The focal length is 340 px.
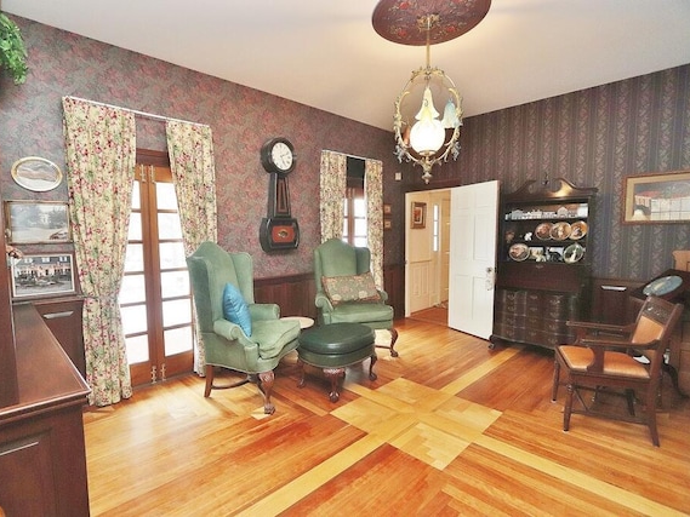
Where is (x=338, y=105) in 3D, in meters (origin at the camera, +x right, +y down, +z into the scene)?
(-0.08, -1.88, 4.20)

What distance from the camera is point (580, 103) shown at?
3.98 m

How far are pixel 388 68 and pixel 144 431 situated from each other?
376 centimetres

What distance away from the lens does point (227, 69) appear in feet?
10.5

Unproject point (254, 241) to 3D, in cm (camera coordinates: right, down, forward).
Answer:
(-101, -19, 372)

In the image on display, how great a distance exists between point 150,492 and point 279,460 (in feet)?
2.33

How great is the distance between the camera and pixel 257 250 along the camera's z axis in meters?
3.75

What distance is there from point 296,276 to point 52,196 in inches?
93.5

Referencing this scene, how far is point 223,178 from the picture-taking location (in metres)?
3.42

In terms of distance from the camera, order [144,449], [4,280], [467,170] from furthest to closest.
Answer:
[467,170] > [144,449] > [4,280]

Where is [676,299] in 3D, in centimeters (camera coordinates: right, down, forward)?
(263, 33, 282)

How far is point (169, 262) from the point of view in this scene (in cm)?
318

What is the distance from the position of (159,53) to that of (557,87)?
161 inches

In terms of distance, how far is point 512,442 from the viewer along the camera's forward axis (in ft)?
7.57

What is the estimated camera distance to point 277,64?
318 cm

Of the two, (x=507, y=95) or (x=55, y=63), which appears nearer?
(x=55, y=63)

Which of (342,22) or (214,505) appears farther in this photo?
(342,22)

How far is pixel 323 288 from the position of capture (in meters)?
3.84

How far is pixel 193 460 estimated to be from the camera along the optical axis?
2.08 meters

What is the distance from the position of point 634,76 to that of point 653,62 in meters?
0.28

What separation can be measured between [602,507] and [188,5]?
3.89 meters

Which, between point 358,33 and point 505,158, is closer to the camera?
point 358,33

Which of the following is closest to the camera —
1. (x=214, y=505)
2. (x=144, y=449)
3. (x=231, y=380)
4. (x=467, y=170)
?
(x=214, y=505)
